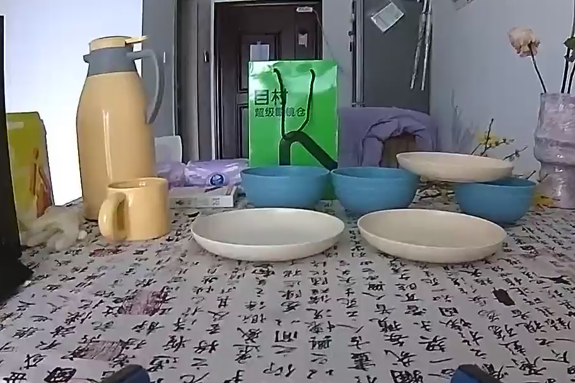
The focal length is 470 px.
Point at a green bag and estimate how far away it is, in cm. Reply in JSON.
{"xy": [302, 133], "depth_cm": 86.0}
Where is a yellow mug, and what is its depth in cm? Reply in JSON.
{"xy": [133, 210], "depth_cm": 60.7}
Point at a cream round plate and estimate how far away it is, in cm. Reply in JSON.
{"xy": [456, 167], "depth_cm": 65.4}
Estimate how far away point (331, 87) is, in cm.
83.6
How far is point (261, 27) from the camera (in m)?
4.68
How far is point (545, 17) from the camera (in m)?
1.43
